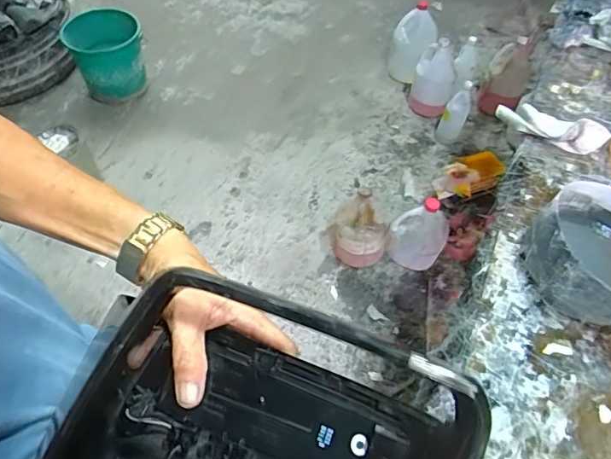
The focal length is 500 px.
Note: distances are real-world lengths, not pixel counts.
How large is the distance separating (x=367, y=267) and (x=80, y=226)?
1.20 metres

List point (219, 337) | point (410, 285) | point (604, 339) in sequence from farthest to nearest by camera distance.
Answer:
point (410, 285) → point (604, 339) → point (219, 337)

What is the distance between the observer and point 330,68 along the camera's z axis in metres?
2.00

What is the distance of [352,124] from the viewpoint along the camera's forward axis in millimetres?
1825

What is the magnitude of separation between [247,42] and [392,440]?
2058 millimetres

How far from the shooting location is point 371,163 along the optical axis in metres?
1.73

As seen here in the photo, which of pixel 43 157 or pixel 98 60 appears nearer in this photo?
pixel 43 157

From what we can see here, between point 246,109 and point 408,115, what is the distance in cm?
61.5

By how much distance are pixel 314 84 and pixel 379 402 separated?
1788 mm

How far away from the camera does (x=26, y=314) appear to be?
32.1cm

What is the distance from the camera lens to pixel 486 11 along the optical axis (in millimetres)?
2289

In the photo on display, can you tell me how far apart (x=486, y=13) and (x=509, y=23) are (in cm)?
16.3

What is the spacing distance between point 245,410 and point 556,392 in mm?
437

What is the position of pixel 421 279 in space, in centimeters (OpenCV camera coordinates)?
(34.8, 14.9, 150.4)

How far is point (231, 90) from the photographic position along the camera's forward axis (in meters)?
1.95

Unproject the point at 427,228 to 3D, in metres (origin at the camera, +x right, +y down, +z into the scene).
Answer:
(0.348, -0.004, 1.417)

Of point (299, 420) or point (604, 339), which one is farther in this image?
point (604, 339)

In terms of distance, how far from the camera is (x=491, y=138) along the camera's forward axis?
1.76 m

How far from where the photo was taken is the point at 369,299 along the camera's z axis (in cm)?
146.0

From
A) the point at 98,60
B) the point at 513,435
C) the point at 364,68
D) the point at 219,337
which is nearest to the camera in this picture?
the point at 219,337

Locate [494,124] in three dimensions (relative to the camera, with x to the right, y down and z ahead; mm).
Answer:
(688, -381, 1802)

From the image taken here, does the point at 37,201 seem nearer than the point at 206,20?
Yes

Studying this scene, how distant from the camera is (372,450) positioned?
286 millimetres
